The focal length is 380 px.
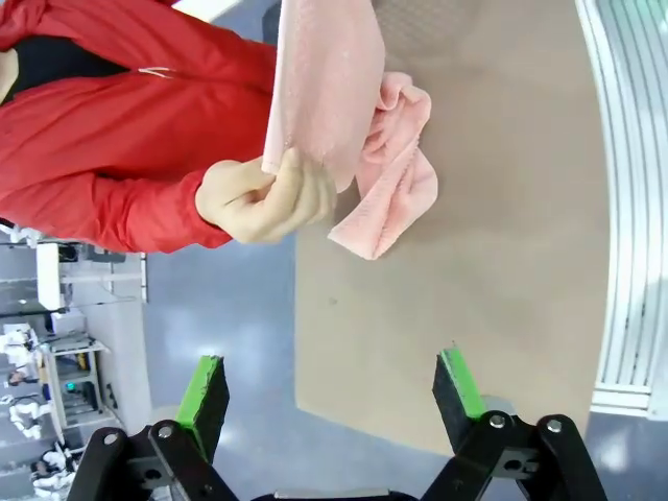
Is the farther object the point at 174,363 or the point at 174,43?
the point at 174,363

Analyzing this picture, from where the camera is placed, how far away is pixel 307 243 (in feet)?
2.589

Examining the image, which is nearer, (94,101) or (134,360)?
(94,101)

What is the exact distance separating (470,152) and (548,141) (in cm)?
13.2

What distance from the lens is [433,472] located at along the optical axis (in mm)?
1539

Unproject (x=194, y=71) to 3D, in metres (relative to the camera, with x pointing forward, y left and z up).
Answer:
(0.597, 0.250, 0.334)

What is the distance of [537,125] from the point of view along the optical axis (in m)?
0.504

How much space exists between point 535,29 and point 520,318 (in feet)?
1.565

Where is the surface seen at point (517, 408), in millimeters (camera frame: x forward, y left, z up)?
(527, -296, -245)

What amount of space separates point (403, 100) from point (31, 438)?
5.081 meters

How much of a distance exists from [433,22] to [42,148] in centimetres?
70.9

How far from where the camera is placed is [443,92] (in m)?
0.598

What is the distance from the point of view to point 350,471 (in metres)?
1.819

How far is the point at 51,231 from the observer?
503mm

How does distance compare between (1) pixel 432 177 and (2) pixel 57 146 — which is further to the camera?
(1) pixel 432 177

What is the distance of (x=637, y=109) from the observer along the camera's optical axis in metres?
0.498

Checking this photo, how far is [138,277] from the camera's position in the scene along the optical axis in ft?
10.407

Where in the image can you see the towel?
(325, 94)
